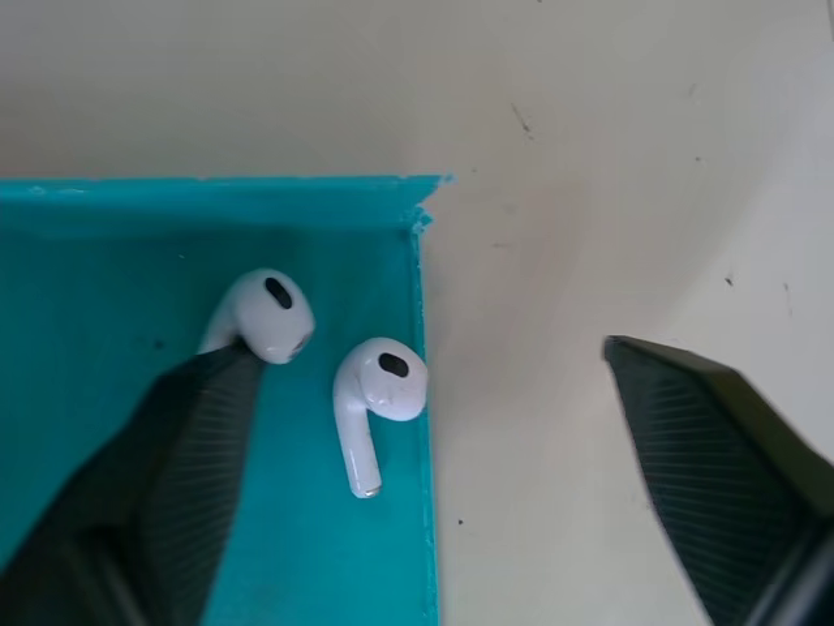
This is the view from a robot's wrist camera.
Do you know how wide the earbud seen at [265, 309] is? [cm] Round it.
Approx. 2 cm

